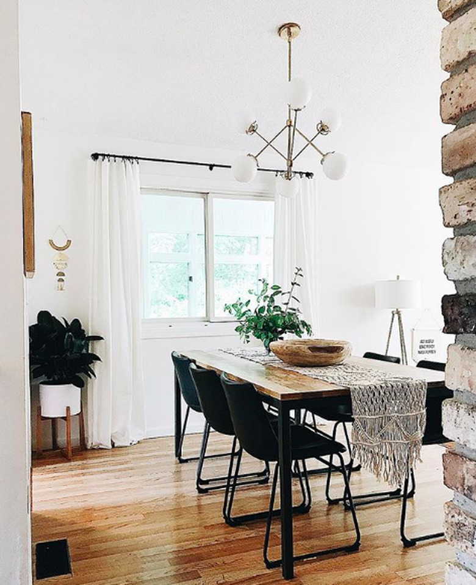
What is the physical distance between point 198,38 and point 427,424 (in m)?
2.34

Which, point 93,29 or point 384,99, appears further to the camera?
point 384,99

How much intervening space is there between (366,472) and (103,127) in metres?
3.21

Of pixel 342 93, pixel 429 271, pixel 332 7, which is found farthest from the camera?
pixel 429 271

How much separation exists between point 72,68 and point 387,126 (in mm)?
2458

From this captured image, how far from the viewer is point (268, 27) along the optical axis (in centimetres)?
282

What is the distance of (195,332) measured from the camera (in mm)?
4895

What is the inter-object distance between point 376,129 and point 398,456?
294 centimetres

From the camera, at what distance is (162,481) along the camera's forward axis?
3.58 metres

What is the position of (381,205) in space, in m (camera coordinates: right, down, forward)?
(1.45, -0.88, 5.62)

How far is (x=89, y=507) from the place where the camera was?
317 cm

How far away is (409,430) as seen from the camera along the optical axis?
8.02 ft

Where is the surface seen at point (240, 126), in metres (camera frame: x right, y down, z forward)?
(0.01, -0.92, 3.07)

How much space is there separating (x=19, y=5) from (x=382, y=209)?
3.97 metres

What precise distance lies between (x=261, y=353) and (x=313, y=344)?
25.8 inches

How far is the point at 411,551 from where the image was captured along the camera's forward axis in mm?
2559

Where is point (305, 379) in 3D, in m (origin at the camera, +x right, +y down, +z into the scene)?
(0.33, 0.42, 2.72)

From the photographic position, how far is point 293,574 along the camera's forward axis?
2.36 metres

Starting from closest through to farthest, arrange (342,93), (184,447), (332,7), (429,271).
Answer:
(332,7) < (342,93) < (184,447) < (429,271)

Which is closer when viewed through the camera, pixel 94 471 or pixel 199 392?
pixel 199 392

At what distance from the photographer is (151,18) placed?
2717 mm

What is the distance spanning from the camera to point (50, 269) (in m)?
4.41

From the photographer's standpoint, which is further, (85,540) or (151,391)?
(151,391)
